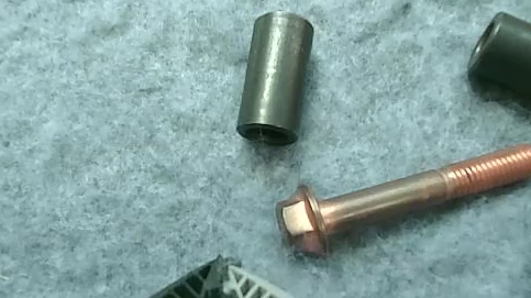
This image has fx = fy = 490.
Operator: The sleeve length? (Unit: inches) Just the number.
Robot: 1.4
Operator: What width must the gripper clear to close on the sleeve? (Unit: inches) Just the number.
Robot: 0.7
